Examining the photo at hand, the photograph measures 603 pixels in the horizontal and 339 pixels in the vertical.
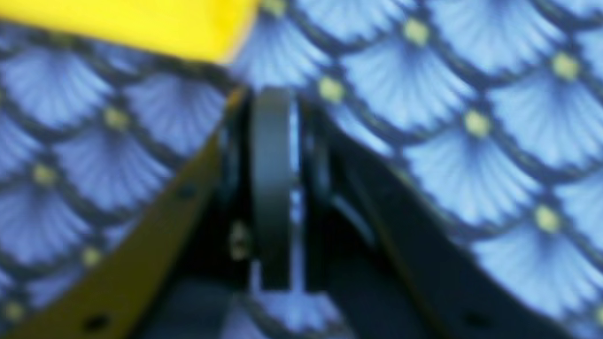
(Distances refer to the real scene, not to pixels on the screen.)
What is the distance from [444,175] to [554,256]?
0.035 meters

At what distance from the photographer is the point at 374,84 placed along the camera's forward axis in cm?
12.9

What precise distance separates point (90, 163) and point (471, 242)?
104mm

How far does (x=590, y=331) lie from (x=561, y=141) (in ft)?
0.165

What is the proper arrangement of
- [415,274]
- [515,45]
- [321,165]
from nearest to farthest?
[415,274]
[321,165]
[515,45]

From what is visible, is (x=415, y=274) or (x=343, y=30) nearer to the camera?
(x=415, y=274)

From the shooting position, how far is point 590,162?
0.127 meters

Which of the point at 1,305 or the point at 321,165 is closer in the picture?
the point at 321,165

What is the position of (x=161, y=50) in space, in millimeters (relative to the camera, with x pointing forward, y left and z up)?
(130, 38, 32)

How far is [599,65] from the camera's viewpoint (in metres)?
0.126

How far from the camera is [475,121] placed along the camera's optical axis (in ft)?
0.419

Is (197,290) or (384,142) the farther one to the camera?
(384,142)

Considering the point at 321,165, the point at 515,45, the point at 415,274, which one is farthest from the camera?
the point at 515,45

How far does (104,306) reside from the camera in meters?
0.060

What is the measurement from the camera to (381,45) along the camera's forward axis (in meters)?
0.128

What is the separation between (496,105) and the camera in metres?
0.127

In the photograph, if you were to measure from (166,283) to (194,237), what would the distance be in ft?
0.037

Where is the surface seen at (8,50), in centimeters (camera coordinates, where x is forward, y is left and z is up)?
(13.2, 8.1, 3.3)

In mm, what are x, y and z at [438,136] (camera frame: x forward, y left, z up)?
(128, -36, 9)

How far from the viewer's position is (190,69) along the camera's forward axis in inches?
5.12

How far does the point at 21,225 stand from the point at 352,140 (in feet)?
0.319

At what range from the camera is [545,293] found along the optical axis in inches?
5.06

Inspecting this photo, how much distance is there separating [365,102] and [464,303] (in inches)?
2.95
